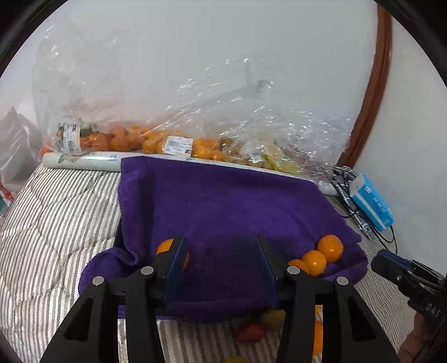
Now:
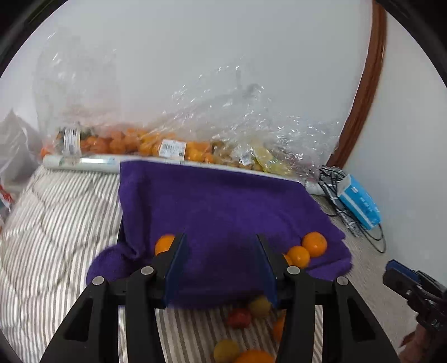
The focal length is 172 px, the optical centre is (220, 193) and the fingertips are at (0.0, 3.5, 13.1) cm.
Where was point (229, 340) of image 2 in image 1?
[238, 356]
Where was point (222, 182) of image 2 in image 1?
[230, 180]
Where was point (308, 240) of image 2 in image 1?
[324, 244]
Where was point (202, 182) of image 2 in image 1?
[210, 181]
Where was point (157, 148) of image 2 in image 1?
[162, 145]
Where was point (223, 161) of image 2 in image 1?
[231, 159]
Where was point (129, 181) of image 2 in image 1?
[130, 179]
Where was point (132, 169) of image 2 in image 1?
[134, 166]
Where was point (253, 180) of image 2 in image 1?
[263, 178]
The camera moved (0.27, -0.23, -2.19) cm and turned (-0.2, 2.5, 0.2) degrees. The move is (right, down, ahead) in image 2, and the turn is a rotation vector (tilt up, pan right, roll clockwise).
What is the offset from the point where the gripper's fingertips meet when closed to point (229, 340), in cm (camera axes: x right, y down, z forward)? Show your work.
Match in image 1: (238, 356)
Lens distortion: too large to triangulate
Estimated depth ≈ 11.7 cm
Right of the camera ≈ 0.8 cm
Down from the camera ≈ 13.8 cm
From the fingertips = (right, down, depth) - fingertips = (0.8, 13.8, 11.7) - (0.0, 3.5, 13.1) = (0.8, 10.3, -1.4) cm
Between the fingers? no
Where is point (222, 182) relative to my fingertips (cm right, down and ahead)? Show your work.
Match in image 1: (230, 180)
Lens distortion: small
Without the rotation = (230, 180) rotated by (0.2, -2.5, -0.2) degrees = (222, 179)
Disparity in y = 179 - 182 = -3 px, too small to triangulate
Estimated depth ≈ 30.2 cm
Right of the camera ≈ 0.2 cm
Down from the camera ≈ -1.9 cm
From the fingertips = (right, down, depth) - fingertips = (0.2, -1.9, 30.2) - (0.0, 3.5, 13.1) = (0.2, -5.4, 17.1) cm
Between the fingers? no
